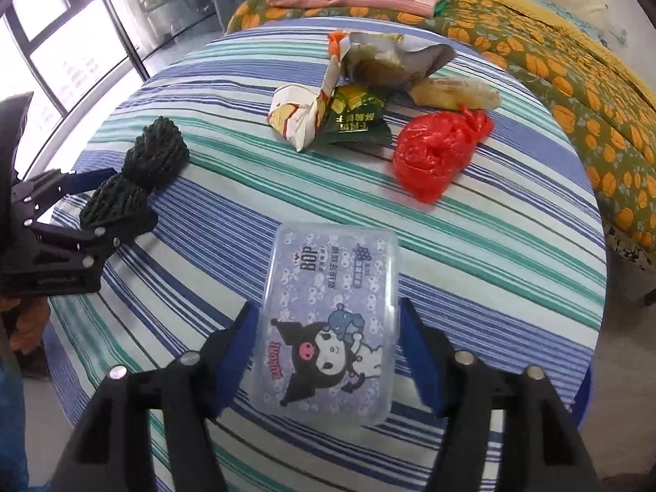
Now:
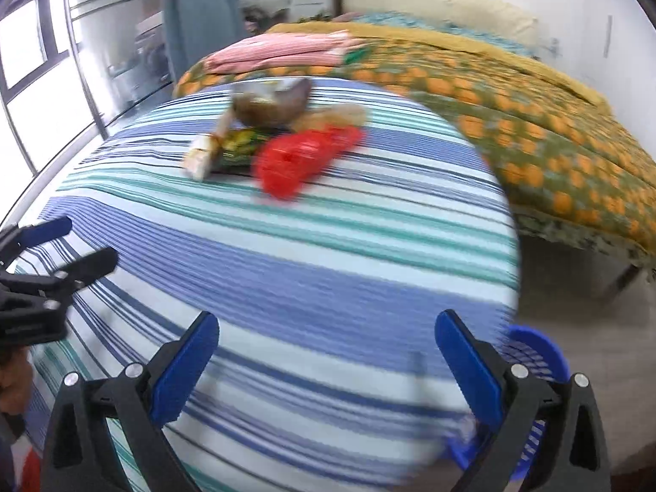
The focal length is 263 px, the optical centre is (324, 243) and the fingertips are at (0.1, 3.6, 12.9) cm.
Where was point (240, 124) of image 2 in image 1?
[345, 79]
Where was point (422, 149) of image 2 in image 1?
[536, 149]
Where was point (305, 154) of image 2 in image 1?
[454, 150]
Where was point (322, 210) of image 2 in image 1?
[465, 222]
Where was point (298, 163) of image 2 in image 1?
[446, 160]
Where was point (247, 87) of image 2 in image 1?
[362, 38]
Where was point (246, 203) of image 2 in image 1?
[372, 196]
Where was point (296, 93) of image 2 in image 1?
[424, 57]
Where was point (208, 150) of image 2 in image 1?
[310, 110]
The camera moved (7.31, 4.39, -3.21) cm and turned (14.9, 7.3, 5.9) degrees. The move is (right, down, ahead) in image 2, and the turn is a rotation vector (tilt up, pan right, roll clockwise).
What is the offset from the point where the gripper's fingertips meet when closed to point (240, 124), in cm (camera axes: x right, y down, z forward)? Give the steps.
Same point in image 1: (345, 79)
Lens distortion: too large to triangulate
Estimated depth ≈ 25.8 cm
Right of the camera ≈ -9.3 cm
Down from the camera ≈ -13.1 cm
Offset = (right, down, depth) − fingertips = (-9.3, -13.1, 25.8) − (0.1, 3.6, 12.9) = (-9.4, -16.7, 12.9) cm
Would closing now pinch that exact spot? no
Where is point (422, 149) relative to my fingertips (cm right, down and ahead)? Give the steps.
Same point in image 1: (536, 149)
Lens distortion: too large to triangulate
Estimated depth ≈ 25.0 cm
Right of the camera ≈ 10.3 cm
Down from the camera ≈ -9.9 cm
Offset = (right, down, depth) − fingertips = (10.3, -9.9, 25.0) − (0.1, 3.6, 12.9) = (10.2, -13.5, 12.1) cm
Would closing now pinch that exact spot? no
